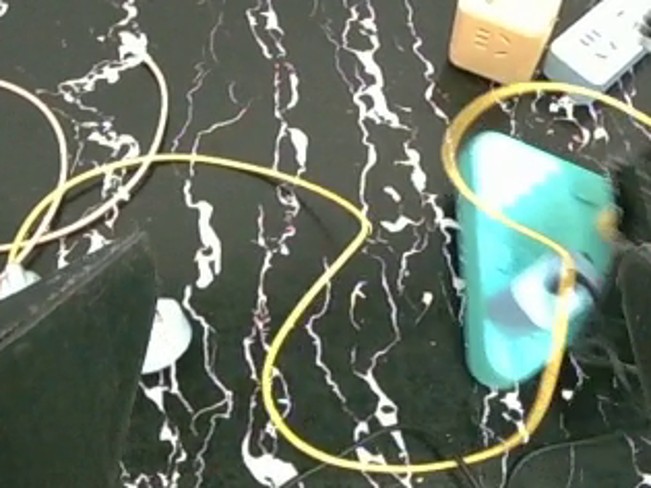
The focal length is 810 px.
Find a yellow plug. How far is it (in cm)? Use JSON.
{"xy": [511, 1], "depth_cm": 49.6}
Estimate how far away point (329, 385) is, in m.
0.41
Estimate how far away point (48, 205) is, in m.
0.45
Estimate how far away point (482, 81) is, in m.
0.54
